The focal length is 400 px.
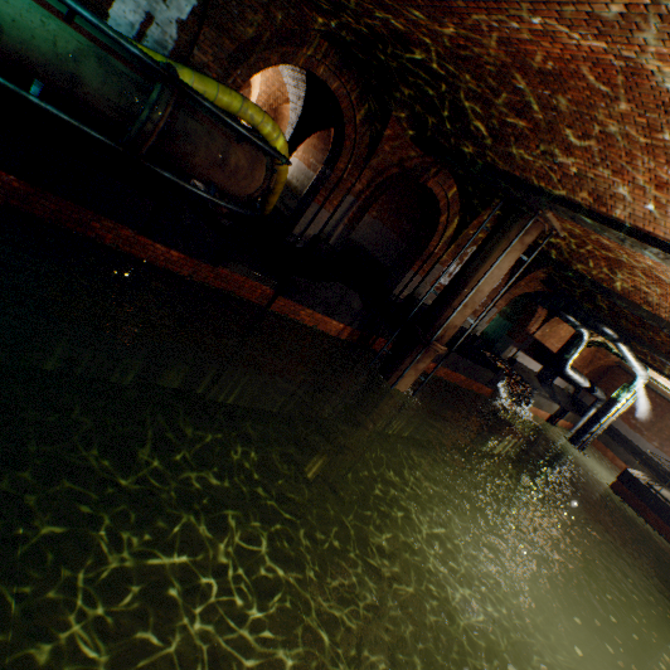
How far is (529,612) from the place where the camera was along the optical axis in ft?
46.0

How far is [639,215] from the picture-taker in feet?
18.7

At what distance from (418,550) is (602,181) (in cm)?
1173

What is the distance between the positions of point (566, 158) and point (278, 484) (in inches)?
397

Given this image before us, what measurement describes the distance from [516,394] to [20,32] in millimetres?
20875

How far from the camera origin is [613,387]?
3064 cm

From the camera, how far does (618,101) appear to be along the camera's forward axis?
420cm

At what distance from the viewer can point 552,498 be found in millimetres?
26138

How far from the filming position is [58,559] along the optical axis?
23.0 feet

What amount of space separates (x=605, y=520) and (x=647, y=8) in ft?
75.0

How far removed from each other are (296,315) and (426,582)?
8.66 metres

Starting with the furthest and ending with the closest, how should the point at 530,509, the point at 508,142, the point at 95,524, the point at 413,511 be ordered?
the point at 530,509
the point at 413,511
the point at 95,524
the point at 508,142

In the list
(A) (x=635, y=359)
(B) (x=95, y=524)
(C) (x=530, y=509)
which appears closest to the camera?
(B) (x=95, y=524)

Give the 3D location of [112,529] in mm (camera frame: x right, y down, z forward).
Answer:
(-4093, 3592, 7920)

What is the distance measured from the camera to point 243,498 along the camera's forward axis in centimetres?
1027

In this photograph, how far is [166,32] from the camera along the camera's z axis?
7837 millimetres

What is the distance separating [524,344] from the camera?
21710 millimetres

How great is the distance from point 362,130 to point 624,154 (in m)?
7.11

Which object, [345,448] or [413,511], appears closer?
[345,448]

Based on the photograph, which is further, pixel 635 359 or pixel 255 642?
pixel 635 359

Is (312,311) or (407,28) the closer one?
(407,28)

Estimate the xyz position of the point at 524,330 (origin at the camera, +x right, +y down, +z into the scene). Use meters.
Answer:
(10.30, -0.27, 21.24)

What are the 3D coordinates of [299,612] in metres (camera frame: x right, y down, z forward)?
(-0.71, 5.78, 8.79)
